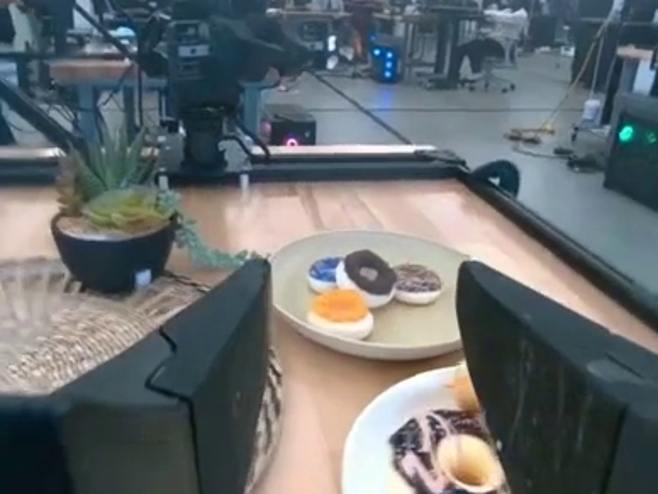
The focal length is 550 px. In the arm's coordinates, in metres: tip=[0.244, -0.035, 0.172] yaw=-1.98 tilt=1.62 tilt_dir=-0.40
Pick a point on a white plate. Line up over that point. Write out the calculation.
White plate: at (379, 443)
Spot straight below the gripper: below the picture
Offset right in the picture ≈ 0.037 m
Offset up in the picture ≈ 0.152 m
Picture right, in the arm's axes = (cos(yaw), sin(yaw)) = (cos(-1.98), sin(-1.98)) = (-0.398, -0.917)
Picture up, in the arm's axes = (-sin(yaw), cos(yaw)) = (0.917, -0.398)
Move = offset right × picture right + offset up × picture up = 0.037 × (-0.398, -0.917) + 0.152 × (0.917, -0.398) = (0.125, -0.094) m
Target = tip + move = (0.244, -0.035) + (0.125, -0.094) = (0.369, -0.129) m
Length of the move = √(0.125² + (-0.094)²) = 0.156 m
Lined up already (within 0.02 m)? 0.156 ≥ 0.02, so no
